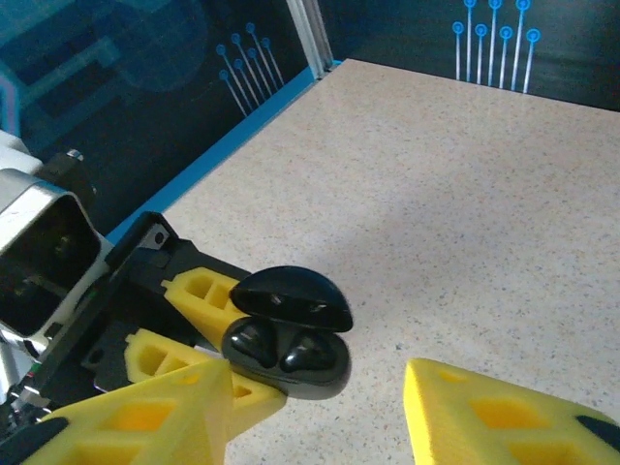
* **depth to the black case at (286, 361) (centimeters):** 13
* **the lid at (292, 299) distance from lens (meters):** 0.13
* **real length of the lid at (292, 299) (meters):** 0.04
